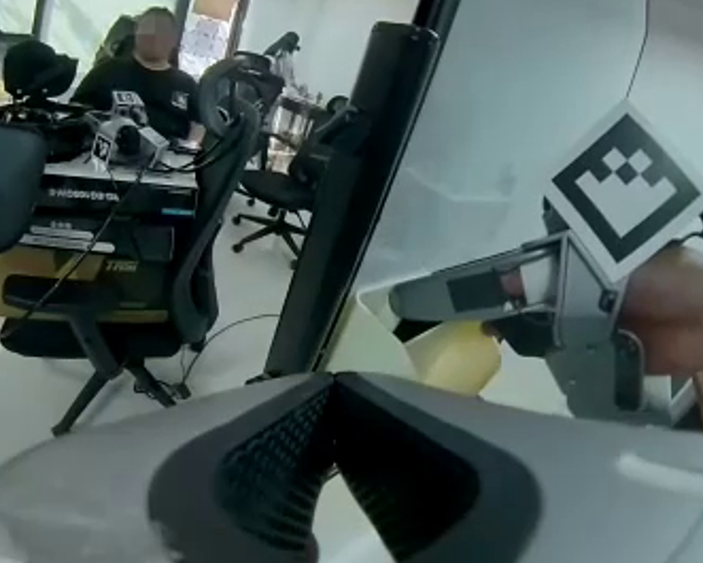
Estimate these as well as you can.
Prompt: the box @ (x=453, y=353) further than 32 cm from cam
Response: Nope.

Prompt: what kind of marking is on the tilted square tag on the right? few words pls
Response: black and white fiducial-style pattern

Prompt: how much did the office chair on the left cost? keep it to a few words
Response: can't tell from the photo

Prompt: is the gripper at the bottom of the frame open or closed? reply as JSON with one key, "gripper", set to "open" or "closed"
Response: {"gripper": "closed"}

